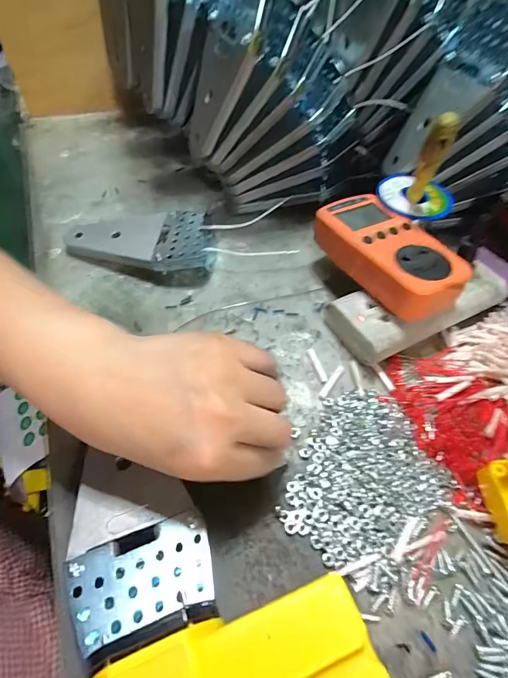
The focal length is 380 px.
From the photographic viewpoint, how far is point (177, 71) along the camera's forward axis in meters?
0.339

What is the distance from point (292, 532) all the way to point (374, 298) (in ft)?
0.599

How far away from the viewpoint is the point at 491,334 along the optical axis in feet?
1.017

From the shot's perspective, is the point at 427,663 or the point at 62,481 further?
the point at 62,481

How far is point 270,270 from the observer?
0.359 m

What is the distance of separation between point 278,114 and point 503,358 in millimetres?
275

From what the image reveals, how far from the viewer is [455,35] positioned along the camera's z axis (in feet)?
1.058

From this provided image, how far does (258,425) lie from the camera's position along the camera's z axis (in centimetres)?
19.4

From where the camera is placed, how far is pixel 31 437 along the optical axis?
10.20 inches

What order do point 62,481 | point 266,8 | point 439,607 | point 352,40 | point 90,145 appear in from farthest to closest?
point 90,145
point 352,40
point 266,8
point 62,481
point 439,607

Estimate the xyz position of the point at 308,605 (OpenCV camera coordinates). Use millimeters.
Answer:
(23, 112, 159)

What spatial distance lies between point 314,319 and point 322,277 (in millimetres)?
54

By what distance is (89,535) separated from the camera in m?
0.198

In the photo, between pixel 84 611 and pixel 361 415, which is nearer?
pixel 84 611

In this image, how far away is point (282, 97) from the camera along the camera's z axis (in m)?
0.313

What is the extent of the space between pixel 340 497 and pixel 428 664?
8.8 centimetres

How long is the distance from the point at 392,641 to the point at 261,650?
0.089m

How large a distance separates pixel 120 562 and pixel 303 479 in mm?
114

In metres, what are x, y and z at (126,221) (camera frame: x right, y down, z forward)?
(-0.124, -0.113, 0.363)

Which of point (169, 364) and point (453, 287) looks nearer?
point (169, 364)

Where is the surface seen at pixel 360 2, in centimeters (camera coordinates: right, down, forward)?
(8.4, -26.4, 29.4)

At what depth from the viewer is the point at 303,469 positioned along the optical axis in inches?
9.71

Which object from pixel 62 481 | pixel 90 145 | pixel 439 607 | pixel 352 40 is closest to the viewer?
pixel 439 607
